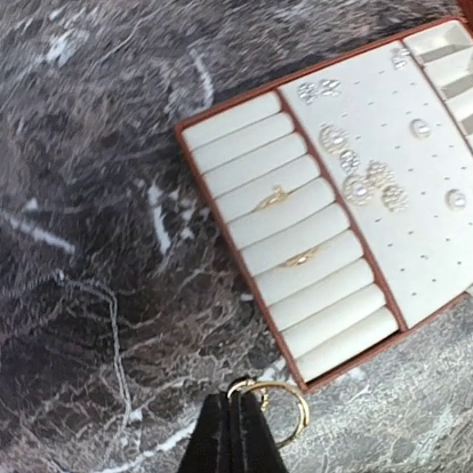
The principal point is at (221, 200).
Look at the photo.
How many metres is the jewelry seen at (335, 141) from the camera along each axis? The axes are x right, y down, z forward; give signed x, y, z.
Answer:
(0.059, -0.031, 0.198)
